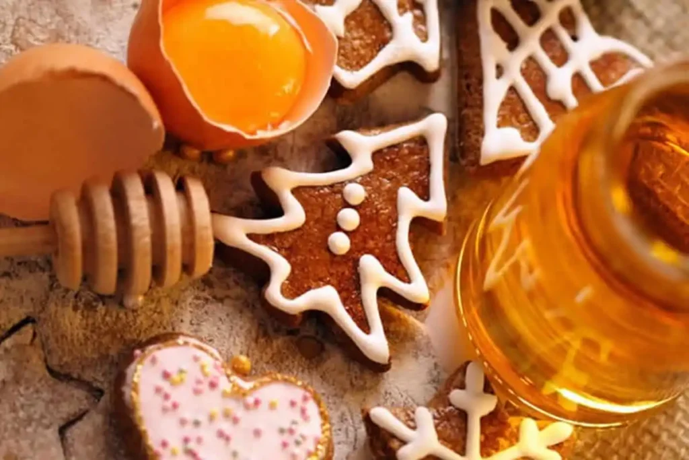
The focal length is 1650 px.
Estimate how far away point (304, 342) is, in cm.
38.4
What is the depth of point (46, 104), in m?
0.353
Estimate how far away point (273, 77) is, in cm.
37.2
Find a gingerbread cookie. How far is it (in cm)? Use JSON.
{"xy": [347, 232], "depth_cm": 38.6}
